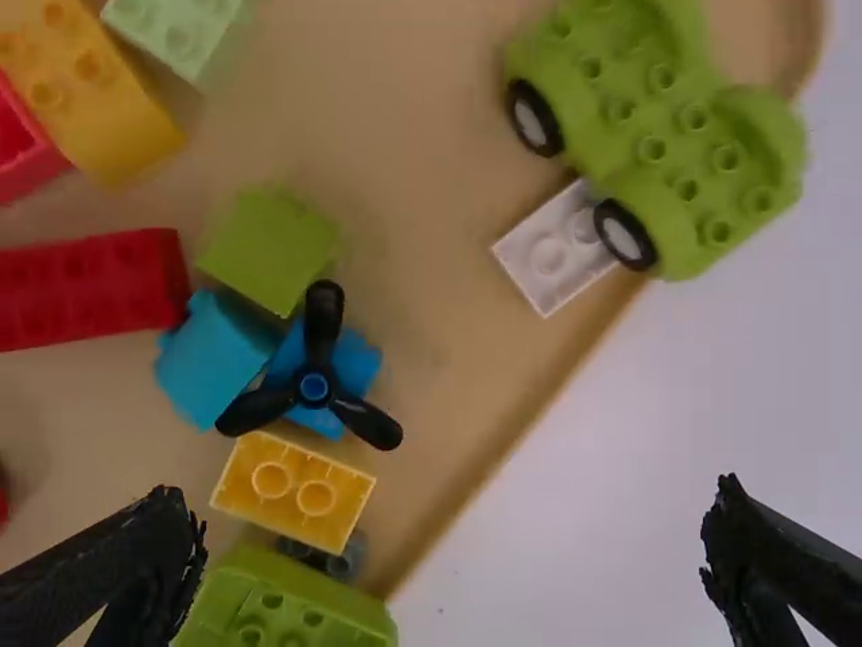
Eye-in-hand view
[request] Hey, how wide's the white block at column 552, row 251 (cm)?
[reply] 3.5 cm.
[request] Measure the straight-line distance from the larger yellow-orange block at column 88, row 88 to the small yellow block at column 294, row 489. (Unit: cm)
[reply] 14.0 cm.
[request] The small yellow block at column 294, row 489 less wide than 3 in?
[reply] Yes.
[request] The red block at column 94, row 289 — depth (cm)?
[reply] 16.5 cm.
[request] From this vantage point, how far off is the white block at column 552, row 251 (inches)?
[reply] 7.3 in.
